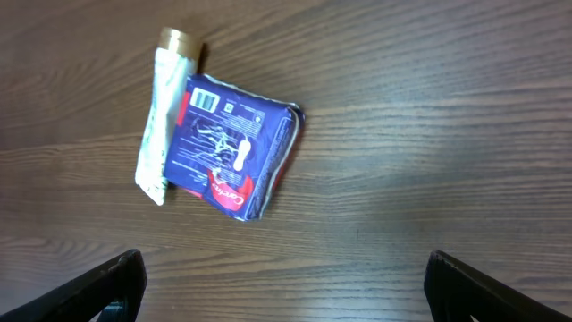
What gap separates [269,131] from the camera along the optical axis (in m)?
0.279

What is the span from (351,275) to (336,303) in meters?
0.037

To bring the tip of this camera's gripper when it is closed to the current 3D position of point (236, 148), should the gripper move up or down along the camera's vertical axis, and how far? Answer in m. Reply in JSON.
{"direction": "up", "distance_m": 0.045}

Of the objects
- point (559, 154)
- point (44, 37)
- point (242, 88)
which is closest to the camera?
point (559, 154)

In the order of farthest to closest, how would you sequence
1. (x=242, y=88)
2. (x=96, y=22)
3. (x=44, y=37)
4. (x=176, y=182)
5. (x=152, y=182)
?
(x=44, y=37)
(x=96, y=22)
(x=152, y=182)
(x=242, y=88)
(x=176, y=182)

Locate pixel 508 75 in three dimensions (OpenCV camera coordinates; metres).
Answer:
(0.196, -0.073, 0.250)

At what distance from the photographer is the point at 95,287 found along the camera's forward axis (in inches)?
2.80

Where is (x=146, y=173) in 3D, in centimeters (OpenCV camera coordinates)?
(-18.5, 1.8, 39.0)

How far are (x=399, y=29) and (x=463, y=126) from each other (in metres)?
0.111

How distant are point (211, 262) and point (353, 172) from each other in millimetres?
215

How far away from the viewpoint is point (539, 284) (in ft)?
0.803

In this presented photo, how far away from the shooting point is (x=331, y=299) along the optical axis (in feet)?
1.027

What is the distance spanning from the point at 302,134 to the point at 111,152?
0.995 feet

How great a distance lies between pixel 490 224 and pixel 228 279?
0.290m

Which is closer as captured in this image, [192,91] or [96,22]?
[192,91]

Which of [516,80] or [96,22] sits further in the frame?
[96,22]

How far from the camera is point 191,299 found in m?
0.384

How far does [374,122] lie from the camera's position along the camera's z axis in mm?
293

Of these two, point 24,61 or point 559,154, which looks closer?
point 559,154

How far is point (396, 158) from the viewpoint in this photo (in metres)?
0.285

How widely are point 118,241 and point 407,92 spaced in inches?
17.40

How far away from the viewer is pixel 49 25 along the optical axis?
1.583ft

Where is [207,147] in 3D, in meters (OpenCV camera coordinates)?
(-0.078, -0.013, 0.301)

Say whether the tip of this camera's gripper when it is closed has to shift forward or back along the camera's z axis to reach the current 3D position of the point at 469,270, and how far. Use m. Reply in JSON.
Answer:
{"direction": "back", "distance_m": 0.018}

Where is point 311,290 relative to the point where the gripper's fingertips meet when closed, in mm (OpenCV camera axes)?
(31, 110, 226)

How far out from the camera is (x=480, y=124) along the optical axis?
25.9cm

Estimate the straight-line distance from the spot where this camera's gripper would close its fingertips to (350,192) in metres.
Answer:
0.220
